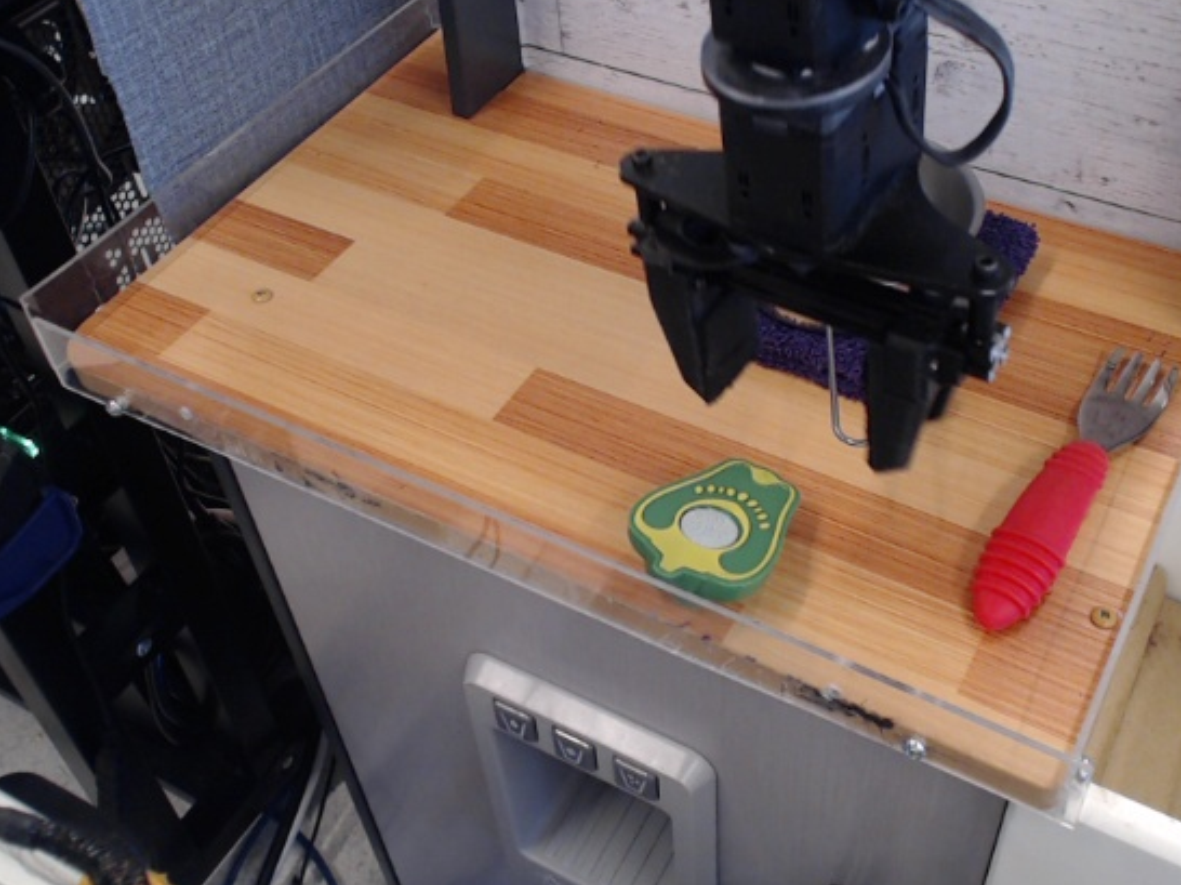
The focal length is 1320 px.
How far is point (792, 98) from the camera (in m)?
0.261
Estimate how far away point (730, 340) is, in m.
0.356
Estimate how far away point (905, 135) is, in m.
0.305
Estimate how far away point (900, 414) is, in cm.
31.1
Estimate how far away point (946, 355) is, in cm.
30.3
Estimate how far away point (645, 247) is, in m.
0.327
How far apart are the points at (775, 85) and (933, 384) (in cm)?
8.3
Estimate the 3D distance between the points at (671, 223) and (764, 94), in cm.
7.0
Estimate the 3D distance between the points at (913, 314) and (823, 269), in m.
0.030
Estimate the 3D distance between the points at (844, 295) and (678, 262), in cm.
4.3
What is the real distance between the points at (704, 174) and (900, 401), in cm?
7.3
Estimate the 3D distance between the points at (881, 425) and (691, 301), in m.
0.056
